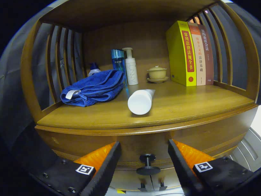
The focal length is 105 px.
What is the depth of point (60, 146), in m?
0.16
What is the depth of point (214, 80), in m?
0.34
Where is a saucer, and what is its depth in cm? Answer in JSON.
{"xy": [157, 80], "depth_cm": 41.6}
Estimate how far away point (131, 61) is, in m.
0.42
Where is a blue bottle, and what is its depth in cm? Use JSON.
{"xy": [117, 61], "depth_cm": 39.3}
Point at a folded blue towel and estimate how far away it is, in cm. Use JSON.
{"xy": [94, 88], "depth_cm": 25.0}
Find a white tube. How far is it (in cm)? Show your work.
Location: (140, 101)
Endpoints: (128, 98), (152, 103)
Apparent span = √((152 − 128)² + (103 − 98)²) = 25 px
Actual span ≈ 3.9 cm
Depth = focal length × actual span ÷ apparent span = 105 × 3.9 ÷ 25 = 16.4 cm
